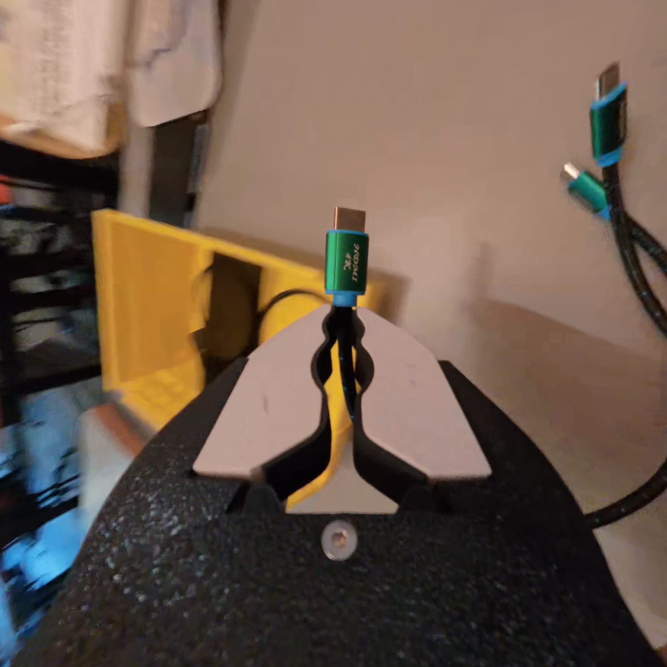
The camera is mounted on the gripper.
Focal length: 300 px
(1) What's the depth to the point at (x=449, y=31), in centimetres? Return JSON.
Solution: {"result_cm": 21.5}
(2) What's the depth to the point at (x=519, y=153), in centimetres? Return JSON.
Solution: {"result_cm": 20.5}
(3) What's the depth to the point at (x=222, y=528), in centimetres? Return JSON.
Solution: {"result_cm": 5.1}
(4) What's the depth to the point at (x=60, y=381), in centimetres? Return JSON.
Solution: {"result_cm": 194.5}
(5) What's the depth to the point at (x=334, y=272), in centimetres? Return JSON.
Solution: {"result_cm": 12.6}
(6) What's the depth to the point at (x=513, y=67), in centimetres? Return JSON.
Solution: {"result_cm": 19.9}
